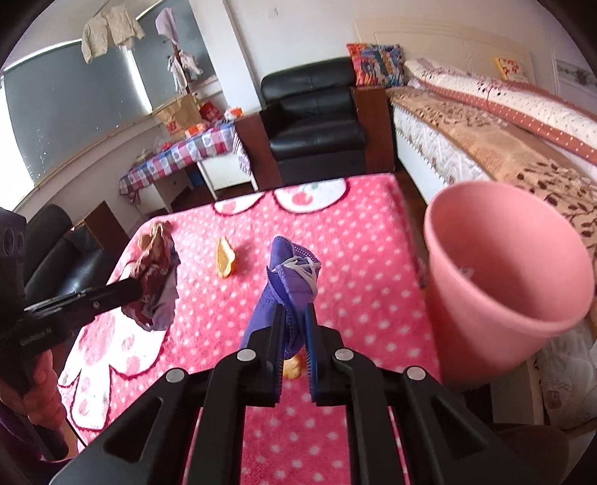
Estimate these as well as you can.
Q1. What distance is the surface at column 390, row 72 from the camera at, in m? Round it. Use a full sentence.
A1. The range from the camera to the surface at column 390, row 72 is 1.20 m.

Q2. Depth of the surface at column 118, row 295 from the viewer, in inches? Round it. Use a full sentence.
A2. The surface at column 118, row 295 sits 5 in from the camera.

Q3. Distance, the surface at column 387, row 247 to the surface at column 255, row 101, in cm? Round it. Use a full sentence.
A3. The direct distance between the surface at column 387, row 247 and the surface at column 255, row 101 works out to 192 cm.

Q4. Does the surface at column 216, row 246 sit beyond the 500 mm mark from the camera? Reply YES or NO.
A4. NO

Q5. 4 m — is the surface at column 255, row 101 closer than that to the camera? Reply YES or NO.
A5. YES

